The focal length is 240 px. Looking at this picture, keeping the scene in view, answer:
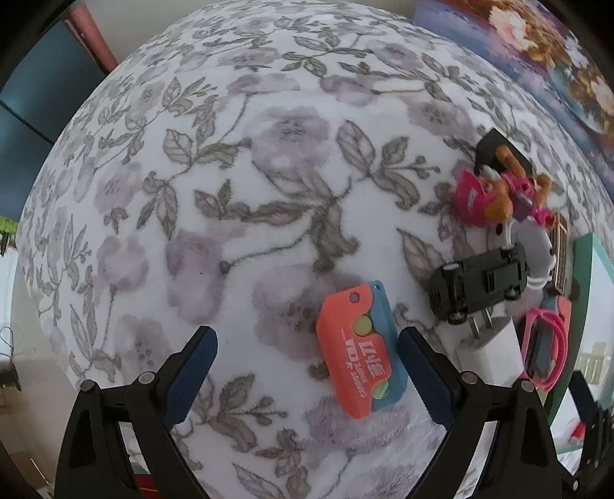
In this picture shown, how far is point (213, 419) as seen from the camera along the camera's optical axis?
4.86 inches

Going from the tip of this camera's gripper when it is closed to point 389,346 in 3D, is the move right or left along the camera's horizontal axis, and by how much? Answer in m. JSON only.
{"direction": "right", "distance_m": 0.043}

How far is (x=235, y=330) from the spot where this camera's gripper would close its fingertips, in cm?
4.2

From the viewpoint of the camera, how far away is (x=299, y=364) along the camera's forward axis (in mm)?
128

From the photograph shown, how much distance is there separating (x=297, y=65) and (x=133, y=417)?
277 millimetres

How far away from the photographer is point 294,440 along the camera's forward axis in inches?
4.69

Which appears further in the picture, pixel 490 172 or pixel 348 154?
pixel 348 154

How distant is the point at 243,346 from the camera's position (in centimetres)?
13.2

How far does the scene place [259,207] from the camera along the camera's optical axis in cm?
14.5

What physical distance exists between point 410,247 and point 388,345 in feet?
0.207

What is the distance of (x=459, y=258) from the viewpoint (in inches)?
5.26

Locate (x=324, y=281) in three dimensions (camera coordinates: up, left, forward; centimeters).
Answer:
(-1.0, -1.1, 13.6)

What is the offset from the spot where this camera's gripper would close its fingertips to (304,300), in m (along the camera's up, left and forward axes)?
(0.014, 0.001, 0.004)

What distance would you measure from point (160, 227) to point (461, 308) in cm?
20.5

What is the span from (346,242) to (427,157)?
9.5 cm

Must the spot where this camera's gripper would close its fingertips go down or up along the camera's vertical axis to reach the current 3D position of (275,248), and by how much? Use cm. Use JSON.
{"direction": "up", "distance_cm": 4.4}

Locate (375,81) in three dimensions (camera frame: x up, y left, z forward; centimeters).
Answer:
(17.0, -6.5, 16.3)

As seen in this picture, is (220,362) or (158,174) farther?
(158,174)

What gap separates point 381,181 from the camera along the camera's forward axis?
0.145 metres

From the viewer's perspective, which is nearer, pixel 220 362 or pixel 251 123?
pixel 220 362

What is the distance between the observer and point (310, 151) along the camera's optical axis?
151 mm

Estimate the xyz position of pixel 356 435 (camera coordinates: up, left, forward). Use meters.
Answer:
(-0.108, -0.032, 0.118)

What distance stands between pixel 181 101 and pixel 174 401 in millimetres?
254

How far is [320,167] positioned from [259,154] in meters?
0.045

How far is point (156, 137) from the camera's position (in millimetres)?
166
